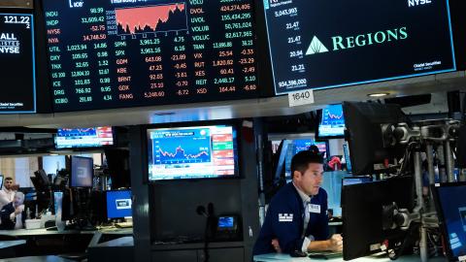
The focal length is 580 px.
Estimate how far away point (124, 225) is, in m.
7.662
